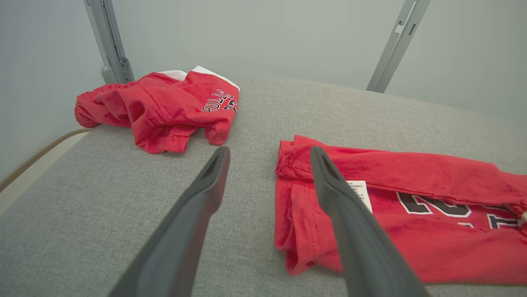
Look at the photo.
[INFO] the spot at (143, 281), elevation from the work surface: 12.8 centimeters.
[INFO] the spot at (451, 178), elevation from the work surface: 3.1 centimeters.
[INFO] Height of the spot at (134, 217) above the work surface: 0.0 centimeters.
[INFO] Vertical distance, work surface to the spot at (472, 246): 1.7 centimeters.
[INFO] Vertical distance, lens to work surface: 19.3 centimeters.
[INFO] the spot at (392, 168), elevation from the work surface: 3.4 centimeters.
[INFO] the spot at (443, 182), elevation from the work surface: 2.8 centimeters.
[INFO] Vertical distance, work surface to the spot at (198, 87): 1.9 centimeters.
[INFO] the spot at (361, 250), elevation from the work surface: 12.9 centimeters.
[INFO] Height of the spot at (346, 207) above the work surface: 12.7 centimeters.
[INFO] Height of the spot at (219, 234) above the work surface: 0.0 centimeters.
